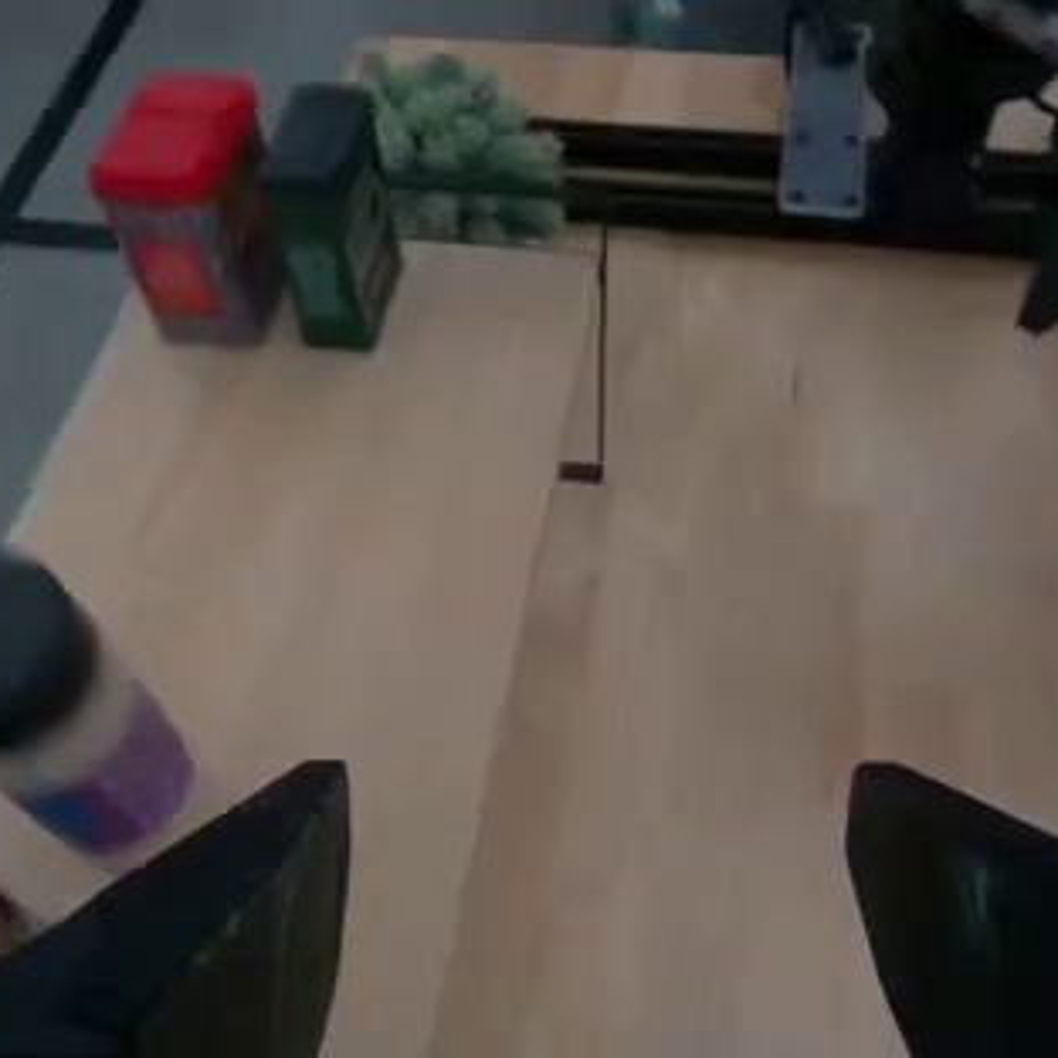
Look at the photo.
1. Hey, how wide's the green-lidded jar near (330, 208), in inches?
1.8
